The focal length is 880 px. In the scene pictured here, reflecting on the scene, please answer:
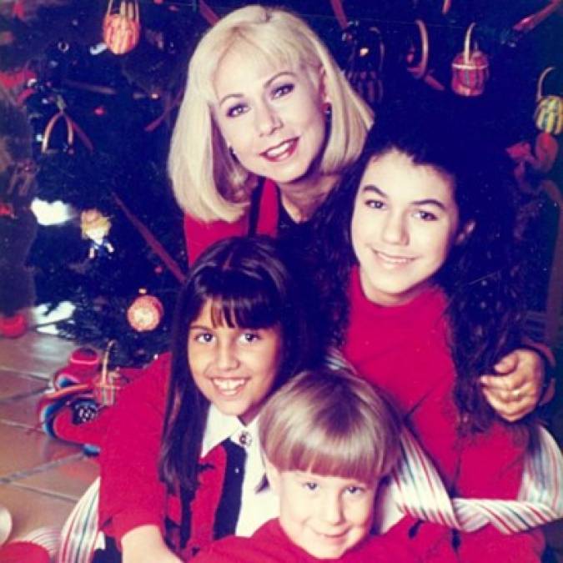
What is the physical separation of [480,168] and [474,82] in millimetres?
92

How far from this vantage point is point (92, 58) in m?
1.09

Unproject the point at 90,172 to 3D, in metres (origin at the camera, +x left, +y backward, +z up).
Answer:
(0.24, -1.10, 0.14)

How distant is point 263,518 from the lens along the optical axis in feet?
3.39

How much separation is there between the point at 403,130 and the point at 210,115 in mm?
218

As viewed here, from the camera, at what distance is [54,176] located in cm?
113

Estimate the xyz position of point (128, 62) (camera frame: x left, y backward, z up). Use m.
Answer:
(0.19, -1.06, 0.27)

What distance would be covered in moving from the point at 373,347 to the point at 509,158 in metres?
0.26

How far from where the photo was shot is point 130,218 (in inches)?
43.5

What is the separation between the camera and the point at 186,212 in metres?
1.05

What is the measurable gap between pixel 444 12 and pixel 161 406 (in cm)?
57

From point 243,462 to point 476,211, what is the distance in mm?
406

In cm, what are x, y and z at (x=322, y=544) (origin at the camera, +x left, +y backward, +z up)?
(-5, -97, -29)

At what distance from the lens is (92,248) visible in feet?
3.77

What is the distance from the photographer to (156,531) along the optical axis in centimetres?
107

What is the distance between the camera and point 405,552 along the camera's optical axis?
3.32ft

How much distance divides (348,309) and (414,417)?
145mm

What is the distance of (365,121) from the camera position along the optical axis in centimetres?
97
